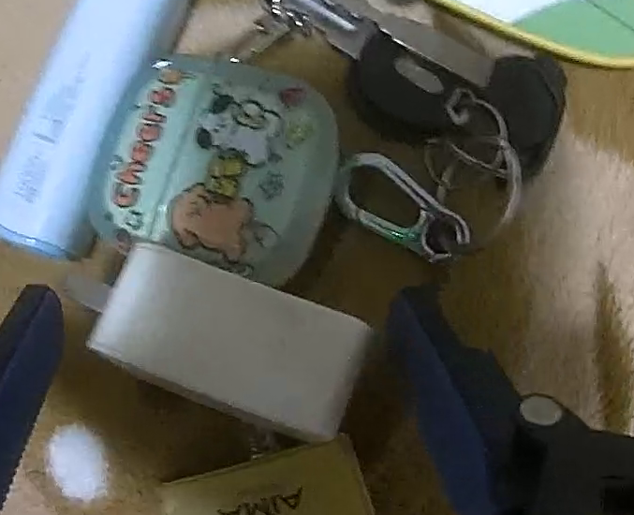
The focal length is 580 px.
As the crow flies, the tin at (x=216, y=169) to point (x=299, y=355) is 1.8 inches.
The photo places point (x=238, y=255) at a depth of 4.8 inches.
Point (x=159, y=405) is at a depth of 5.6 inches.
